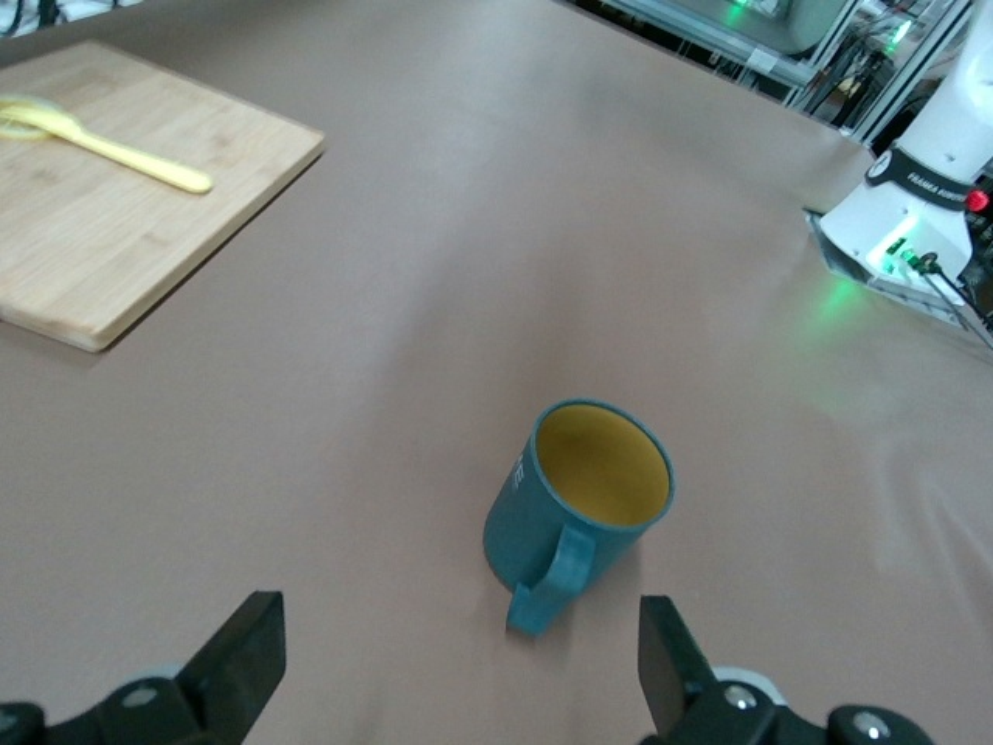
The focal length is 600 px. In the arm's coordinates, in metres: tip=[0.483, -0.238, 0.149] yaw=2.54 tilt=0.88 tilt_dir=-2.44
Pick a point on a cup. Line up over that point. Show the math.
Cup: pixel (591, 481)
Spot straight below the gripper: (381, 735)
Offset right in the image ≈ 0.102 m
Offset up in the image ≈ 0.129 m
Image right, in the arm's axes = (cos(yaw), sin(yaw)) = (cos(2.54), sin(2.54)) = (-0.824, 0.566)
Image up, in the arm's axes = (-sin(yaw), cos(yaw)) = (-0.566, -0.824)
Move = offset right × image right + offset up × image up = 0.102 × (-0.824, 0.566) + 0.129 × (-0.566, -0.824) = (-0.157, -0.049) m
Goal = tip + move = (0.483, -0.238) + (-0.157, -0.049) = (0.326, -0.287) m
Length of the move = √((-0.157)² + (-0.049)²) = 0.164 m
Already lined up (within 0.02 m)? 0.164 ≥ 0.02, so no
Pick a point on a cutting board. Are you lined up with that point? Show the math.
Cutting board: pixel (98, 239)
Spot straight below the gripper: (381, 735)
Offset right in the image ≈ -0.229 m
Offset up in the image ≈ 0.284 m
Image right, in the arm's axes = (cos(yaw), sin(yaw)) = (cos(2.54), sin(2.54)) = (-0.824, 0.566)
Image up, in the arm's axes = (-sin(yaw), cos(yaw)) = (-0.566, -0.824)
Move = offset right × image right + offset up × image up = -0.229 × (-0.824, 0.566) + 0.284 × (-0.566, -0.824) = (0.028, -0.364) m
Goal = tip + move = (0.483, -0.238) + (0.028, -0.364) = (0.511, -0.602) m
Length of the move = √(0.028² + (-0.364)²) = 0.365 m
Lined up (within 0.02 m)? 0.365 ≥ 0.02, so no
